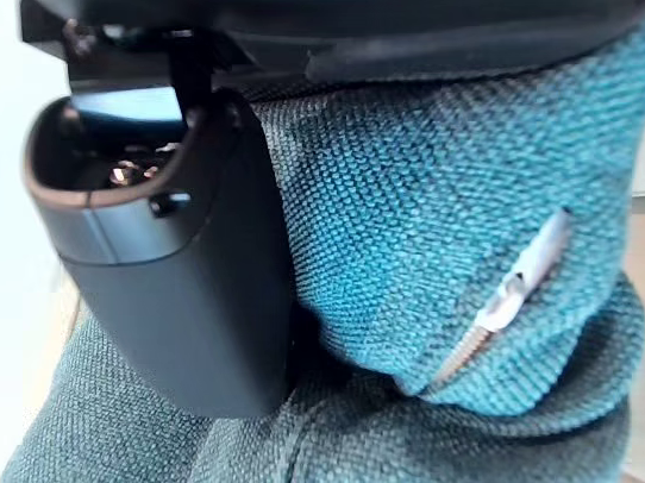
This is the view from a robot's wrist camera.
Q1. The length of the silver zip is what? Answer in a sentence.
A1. Judging from the image, the silver zip is about 4 centimetres long.

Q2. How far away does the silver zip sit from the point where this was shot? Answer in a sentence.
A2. The distance from the camera to the silver zip is 6 centimetres.

